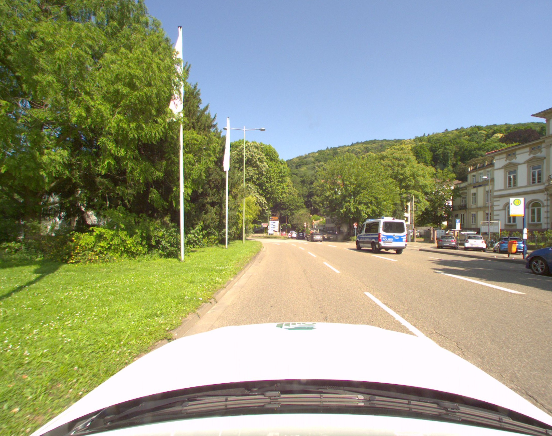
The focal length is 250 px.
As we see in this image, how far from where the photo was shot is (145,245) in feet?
36.6

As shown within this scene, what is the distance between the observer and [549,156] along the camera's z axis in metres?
24.9

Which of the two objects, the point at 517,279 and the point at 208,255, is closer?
the point at 517,279

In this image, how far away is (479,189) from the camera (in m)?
47.7

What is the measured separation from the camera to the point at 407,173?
162 ft

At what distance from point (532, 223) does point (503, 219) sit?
10.4 feet

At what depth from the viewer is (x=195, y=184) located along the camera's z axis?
13773 mm

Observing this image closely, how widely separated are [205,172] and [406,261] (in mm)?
10864

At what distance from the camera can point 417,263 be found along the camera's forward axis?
10.7 metres

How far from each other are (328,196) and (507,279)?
3755 cm

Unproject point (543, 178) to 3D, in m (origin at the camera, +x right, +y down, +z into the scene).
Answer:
(30.02, -4.45, 25.92)

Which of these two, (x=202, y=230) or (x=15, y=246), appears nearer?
(x=15, y=246)

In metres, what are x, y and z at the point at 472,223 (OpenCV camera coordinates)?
(41.23, 1.17, 48.95)

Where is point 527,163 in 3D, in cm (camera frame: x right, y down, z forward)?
(2979, -634, 2753)

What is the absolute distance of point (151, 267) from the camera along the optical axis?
927 cm

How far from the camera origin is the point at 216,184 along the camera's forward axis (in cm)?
2016

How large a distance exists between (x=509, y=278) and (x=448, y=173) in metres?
59.8

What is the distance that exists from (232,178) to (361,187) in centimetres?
2525

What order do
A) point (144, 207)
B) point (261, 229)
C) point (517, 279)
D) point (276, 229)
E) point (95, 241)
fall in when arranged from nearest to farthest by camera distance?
1. point (517, 279)
2. point (95, 241)
3. point (144, 207)
4. point (276, 229)
5. point (261, 229)

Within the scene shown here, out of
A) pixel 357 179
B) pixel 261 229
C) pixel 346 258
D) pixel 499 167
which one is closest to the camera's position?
pixel 346 258

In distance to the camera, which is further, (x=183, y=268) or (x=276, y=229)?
(x=276, y=229)

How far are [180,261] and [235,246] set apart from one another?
1028cm

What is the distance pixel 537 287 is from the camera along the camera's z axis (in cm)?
588
